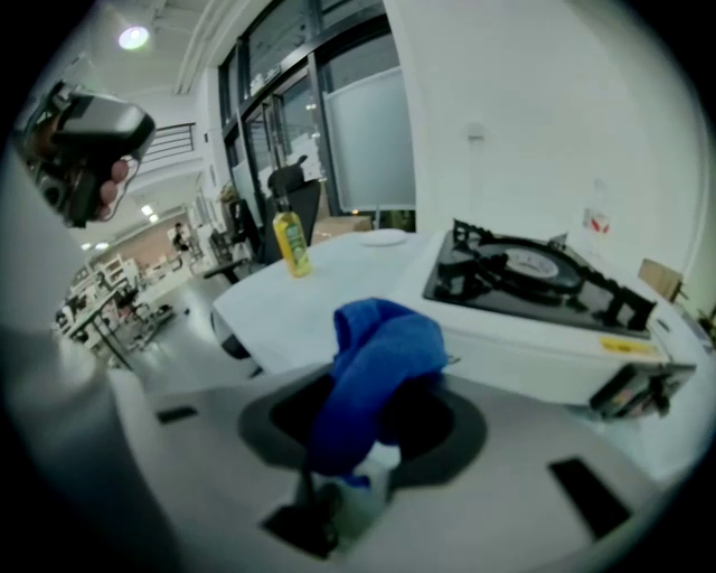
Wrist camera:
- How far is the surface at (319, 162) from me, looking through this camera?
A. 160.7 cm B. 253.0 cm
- A
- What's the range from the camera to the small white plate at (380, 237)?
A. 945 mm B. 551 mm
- B
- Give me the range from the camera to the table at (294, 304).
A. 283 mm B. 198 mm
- A
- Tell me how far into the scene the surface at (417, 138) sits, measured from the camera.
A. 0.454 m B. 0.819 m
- B
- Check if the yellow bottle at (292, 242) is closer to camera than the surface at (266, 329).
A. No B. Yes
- A
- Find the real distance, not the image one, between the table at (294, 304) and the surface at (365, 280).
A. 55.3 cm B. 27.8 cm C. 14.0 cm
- C
